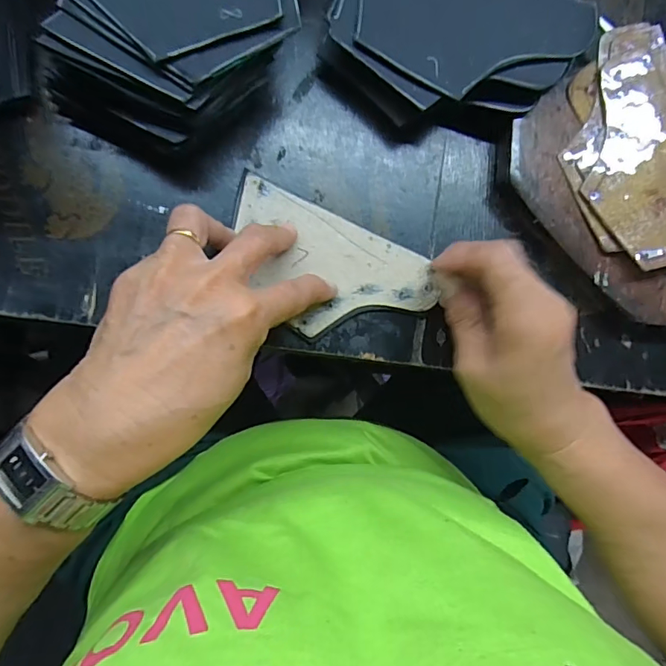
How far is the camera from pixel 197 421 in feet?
0.681

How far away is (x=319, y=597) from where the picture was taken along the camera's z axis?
7.91 inches

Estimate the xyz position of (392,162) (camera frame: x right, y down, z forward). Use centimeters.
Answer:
(4.0, -11.3, 30.8)

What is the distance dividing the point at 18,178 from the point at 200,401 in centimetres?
18.1

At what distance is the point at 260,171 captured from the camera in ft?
0.959

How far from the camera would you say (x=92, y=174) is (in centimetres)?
27.4

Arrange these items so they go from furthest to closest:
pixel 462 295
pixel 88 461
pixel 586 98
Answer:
pixel 586 98
pixel 462 295
pixel 88 461

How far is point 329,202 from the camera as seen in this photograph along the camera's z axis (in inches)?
11.85

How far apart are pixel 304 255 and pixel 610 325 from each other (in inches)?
8.70

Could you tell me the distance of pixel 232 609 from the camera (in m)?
0.185

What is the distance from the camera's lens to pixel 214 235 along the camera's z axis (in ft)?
0.830

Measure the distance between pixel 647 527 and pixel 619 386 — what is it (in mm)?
103

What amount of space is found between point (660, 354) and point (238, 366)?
0.300m

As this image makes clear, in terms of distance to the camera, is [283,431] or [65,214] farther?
[283,431]

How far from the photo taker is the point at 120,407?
19.4cm

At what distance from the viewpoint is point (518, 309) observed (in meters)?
0.236

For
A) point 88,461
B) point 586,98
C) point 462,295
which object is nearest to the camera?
point 88,461

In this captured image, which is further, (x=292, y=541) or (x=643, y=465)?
(x=643, y=465)

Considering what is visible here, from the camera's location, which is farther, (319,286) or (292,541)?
(319,286)

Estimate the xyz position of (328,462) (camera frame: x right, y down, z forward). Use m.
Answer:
(-0.003, 0.092, 0.330)

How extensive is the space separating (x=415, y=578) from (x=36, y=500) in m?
0.162

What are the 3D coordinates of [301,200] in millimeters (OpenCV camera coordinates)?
(-20, -84, 295)

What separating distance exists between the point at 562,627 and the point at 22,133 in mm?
367
